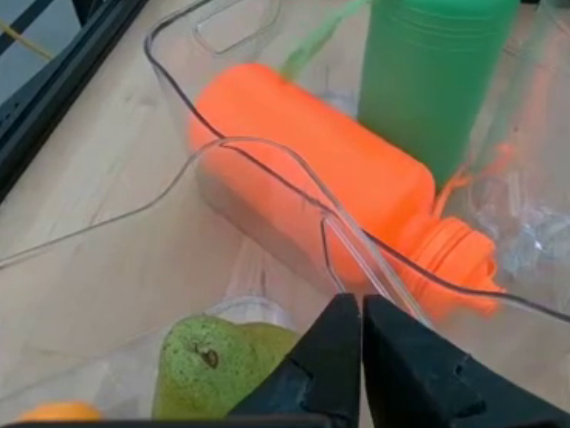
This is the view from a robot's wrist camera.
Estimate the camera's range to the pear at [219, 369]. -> 162 mm.
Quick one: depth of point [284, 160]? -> 248 mm.
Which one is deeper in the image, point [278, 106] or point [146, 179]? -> Point [146, 179].
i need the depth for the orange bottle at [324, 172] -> 254 mm.
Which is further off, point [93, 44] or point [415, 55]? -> Point [93, 44].
